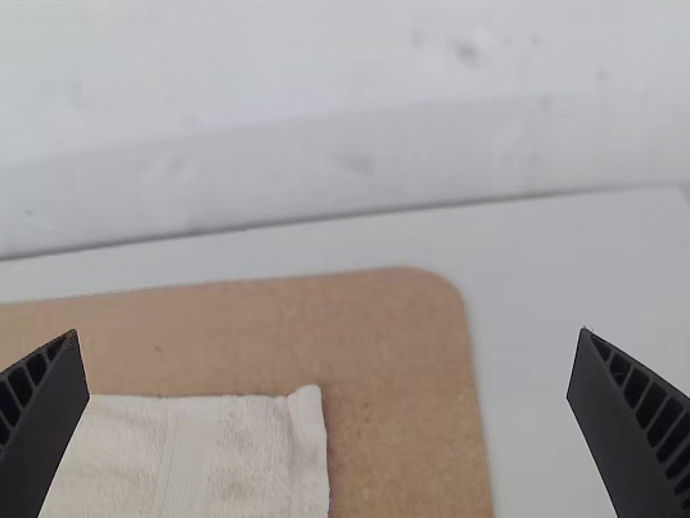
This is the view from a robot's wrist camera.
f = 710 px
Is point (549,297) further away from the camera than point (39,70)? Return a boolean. False
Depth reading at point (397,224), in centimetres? 48.5 cm.
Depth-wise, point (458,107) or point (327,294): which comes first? Point (327,294).
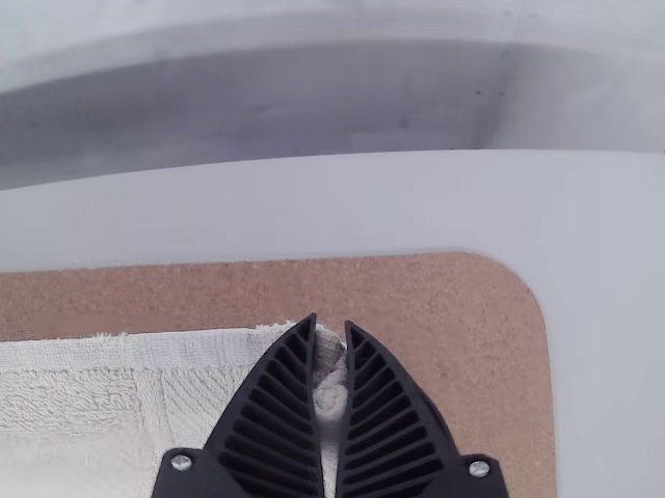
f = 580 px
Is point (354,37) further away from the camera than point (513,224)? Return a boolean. True
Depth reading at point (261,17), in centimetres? 45.0 cm.
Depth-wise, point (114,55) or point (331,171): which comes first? Point (331,171).
